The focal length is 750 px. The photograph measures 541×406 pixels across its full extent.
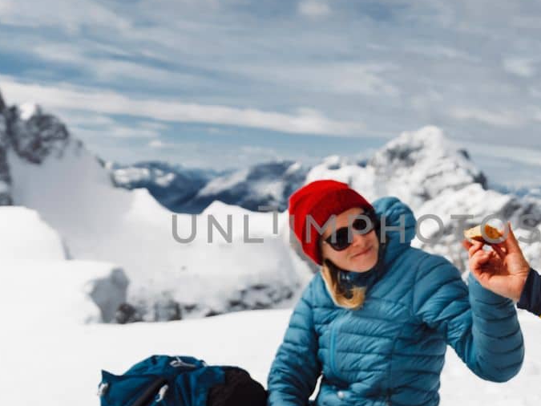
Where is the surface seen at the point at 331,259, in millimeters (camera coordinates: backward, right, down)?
(-3106, 258, 238)

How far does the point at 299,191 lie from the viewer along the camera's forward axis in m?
3.25

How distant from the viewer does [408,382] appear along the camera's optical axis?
297 centimetres

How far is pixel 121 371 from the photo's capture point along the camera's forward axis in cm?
759

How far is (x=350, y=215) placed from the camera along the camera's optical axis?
3.05 meters

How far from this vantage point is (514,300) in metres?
2.46

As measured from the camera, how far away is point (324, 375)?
3196 millimetres

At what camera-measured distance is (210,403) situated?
3141 millimetres

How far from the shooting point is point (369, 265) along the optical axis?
304cm

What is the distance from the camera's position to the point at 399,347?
9.66ft
